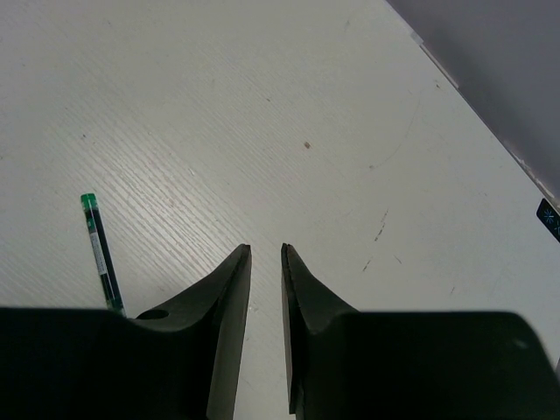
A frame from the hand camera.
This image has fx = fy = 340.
is pixel (x=325, y=30) closer than 20 cm to the camera
no
Camera distance of pixel (x=458, y=115) (cm)?
41.4 cm
Pixel (x=421, y=200) and pixel (x=120, y=109): which of them is farther from the lens?
pixel (x=421, y=200)
